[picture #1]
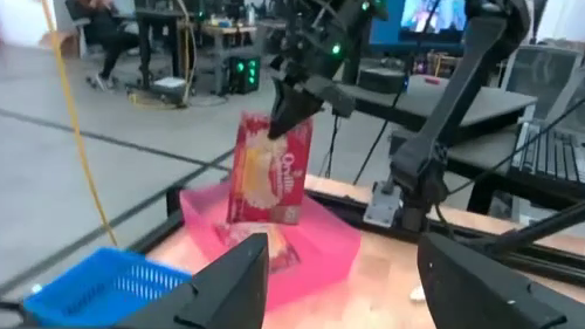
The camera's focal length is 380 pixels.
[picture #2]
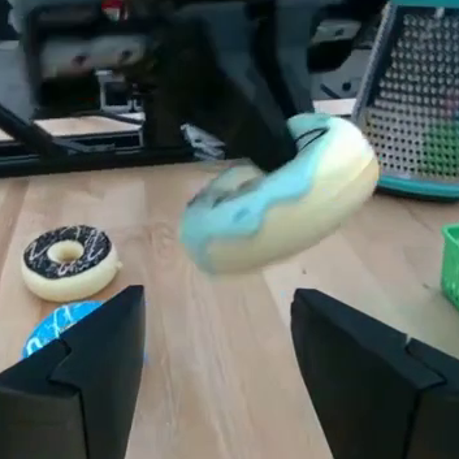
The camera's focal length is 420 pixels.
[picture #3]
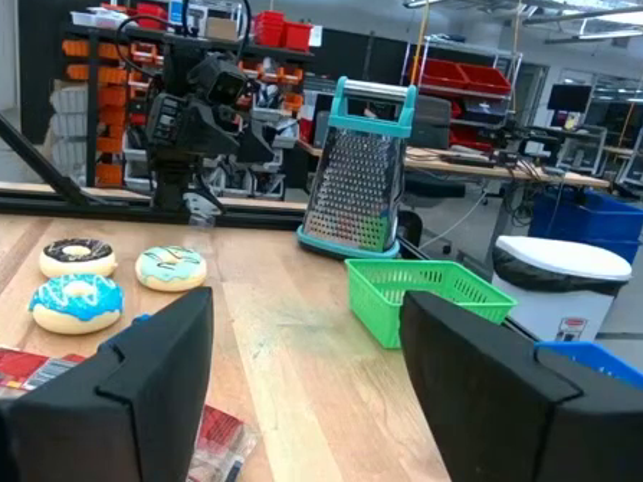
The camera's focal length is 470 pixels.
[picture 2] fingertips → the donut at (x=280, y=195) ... 2.4 inches
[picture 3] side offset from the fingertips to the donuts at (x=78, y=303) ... Left by 7.0 inches
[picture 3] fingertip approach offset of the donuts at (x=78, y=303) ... 10.8 inches
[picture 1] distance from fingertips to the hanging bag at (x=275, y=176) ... 15.6 inches
